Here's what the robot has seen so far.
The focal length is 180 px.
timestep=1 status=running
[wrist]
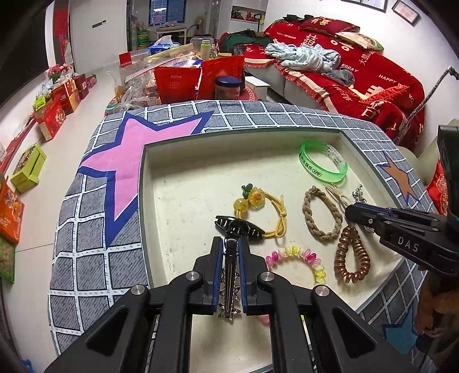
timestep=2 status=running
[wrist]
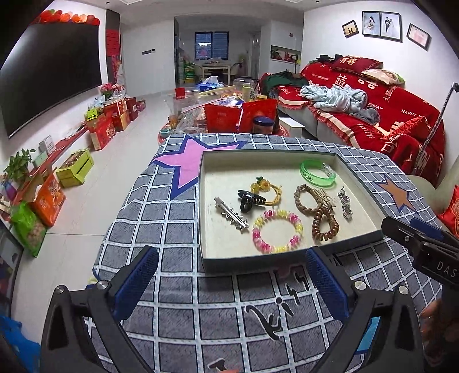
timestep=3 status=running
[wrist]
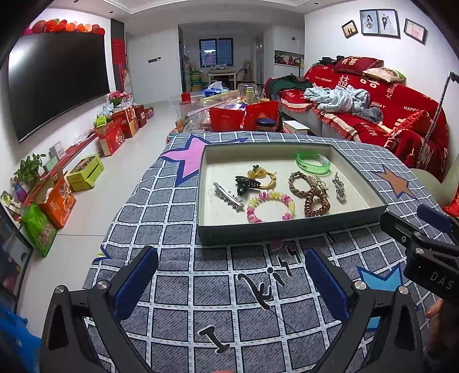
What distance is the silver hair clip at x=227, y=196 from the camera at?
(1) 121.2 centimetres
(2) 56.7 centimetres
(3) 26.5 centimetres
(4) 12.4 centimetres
3

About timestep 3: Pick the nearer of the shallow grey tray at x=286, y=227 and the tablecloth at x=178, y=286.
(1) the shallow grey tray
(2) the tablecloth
2

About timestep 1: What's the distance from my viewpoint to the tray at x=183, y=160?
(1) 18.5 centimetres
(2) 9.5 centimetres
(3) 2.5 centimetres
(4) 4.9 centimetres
1

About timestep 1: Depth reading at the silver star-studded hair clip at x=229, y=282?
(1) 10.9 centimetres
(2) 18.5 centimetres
1

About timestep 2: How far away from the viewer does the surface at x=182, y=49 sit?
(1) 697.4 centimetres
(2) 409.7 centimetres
2

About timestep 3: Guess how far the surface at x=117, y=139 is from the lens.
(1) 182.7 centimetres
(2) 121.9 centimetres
1

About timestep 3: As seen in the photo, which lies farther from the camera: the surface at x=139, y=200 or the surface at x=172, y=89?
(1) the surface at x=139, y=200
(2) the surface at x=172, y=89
2

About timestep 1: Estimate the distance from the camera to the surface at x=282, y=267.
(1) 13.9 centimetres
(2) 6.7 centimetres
1

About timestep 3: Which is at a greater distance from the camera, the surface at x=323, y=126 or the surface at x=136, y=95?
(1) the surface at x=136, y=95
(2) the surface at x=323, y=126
1

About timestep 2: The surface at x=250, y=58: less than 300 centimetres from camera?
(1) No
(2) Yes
1

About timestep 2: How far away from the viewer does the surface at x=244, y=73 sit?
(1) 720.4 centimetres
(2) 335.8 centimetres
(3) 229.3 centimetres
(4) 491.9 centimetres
4

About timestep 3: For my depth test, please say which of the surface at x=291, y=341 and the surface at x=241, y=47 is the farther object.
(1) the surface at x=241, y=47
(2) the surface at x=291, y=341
1

